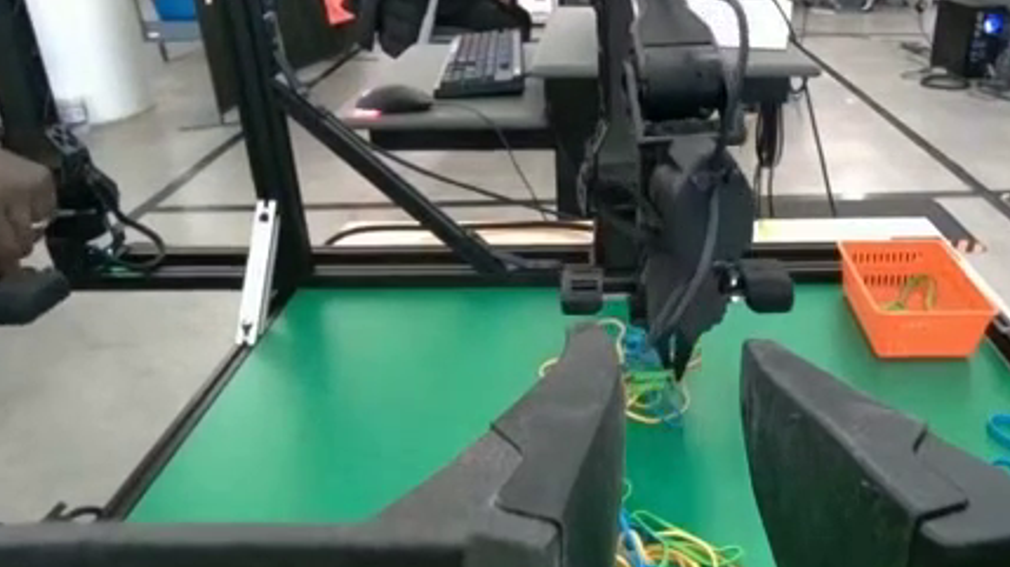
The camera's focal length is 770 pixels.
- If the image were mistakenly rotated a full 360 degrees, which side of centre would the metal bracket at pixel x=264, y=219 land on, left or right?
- Left
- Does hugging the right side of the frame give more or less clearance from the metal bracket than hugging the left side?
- More
